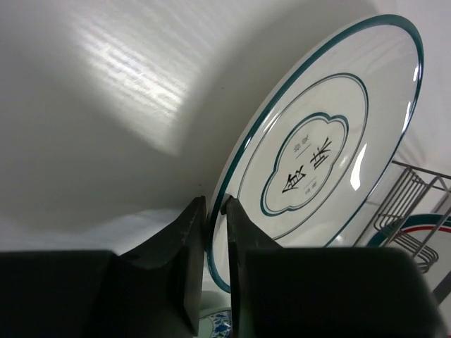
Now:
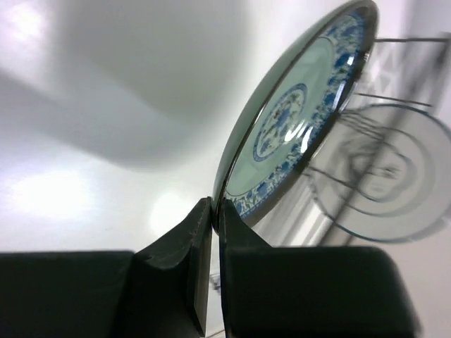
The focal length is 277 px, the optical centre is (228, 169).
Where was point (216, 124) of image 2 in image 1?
hidden
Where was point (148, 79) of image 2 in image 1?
hidden
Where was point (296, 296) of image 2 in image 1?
on the gripper
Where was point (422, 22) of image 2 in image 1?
out of view
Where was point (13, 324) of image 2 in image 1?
on the gripper
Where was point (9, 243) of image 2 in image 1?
out of view
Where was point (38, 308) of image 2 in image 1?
on the gripper
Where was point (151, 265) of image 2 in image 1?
on the gripper
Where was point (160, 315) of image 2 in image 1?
on the gripper
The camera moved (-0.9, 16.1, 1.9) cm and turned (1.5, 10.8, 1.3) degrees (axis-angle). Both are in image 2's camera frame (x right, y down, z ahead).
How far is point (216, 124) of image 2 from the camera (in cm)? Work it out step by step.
In image 1: hidden, so can't triangulate
Depth ~ 24.4 cm
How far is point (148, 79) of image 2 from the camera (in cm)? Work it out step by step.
In image 1: hidden, so can't triangulate
Depth ~ 17.3 cm
